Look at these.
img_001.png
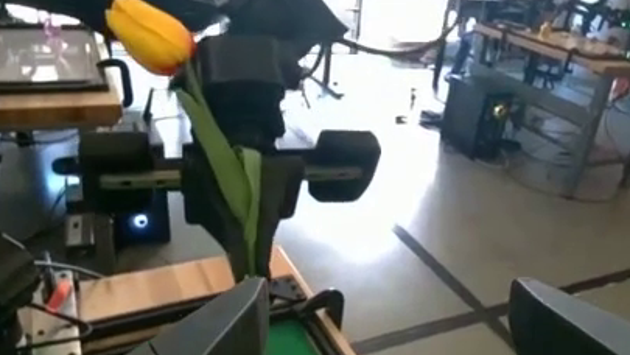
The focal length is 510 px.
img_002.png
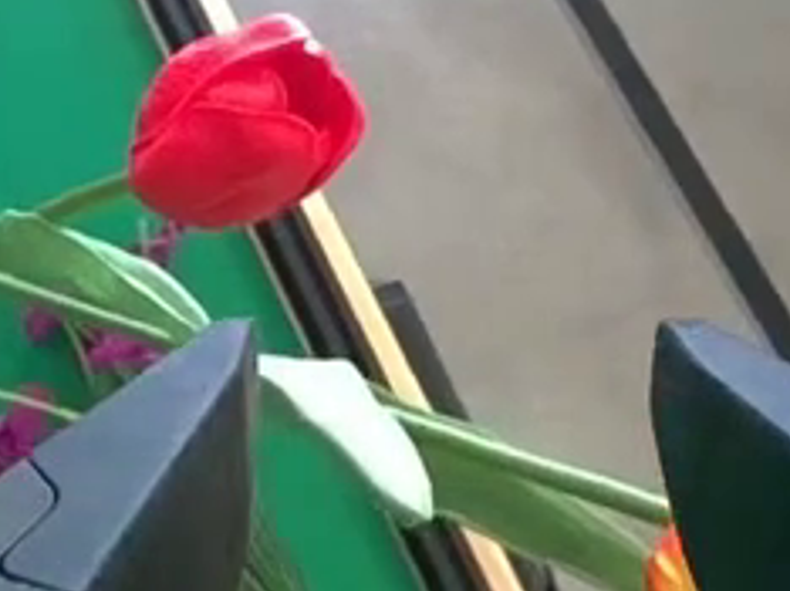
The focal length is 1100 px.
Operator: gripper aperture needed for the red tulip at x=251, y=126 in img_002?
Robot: A gripper closing on the red tulip at x=251, y=126 in img_002 needs an opening of about 4.3 centimeters.
